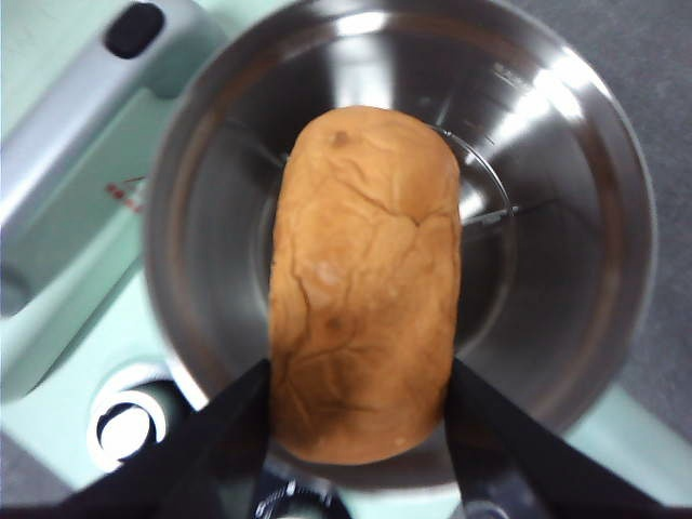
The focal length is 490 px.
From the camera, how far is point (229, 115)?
0.162 metres

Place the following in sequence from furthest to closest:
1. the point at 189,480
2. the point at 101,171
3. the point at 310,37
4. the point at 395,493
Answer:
the point at 101,171 > the point at 310,37 > the point at 395,493 > the point at 189,480

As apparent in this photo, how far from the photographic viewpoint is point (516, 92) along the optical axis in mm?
163

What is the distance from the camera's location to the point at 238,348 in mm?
162

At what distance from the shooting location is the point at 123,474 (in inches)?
2.91

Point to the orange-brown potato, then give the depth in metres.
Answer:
(361, 280), 0.103 metres

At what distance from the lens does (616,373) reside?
0.463 feet

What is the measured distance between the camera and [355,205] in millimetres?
107

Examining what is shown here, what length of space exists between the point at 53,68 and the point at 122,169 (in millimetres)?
53

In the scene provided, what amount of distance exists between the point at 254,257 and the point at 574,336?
0.116m

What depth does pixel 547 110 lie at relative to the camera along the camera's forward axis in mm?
158

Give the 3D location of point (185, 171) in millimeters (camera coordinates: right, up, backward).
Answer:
(-54, 28, -157)

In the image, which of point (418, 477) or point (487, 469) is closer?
point (487, 469)

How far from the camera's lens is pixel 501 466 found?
8.1 cm

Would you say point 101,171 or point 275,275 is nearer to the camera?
point 275,275

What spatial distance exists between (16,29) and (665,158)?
0.346 m

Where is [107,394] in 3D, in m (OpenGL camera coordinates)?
(-0.105, -0.058, -0.207)

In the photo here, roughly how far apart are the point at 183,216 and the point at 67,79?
66mm
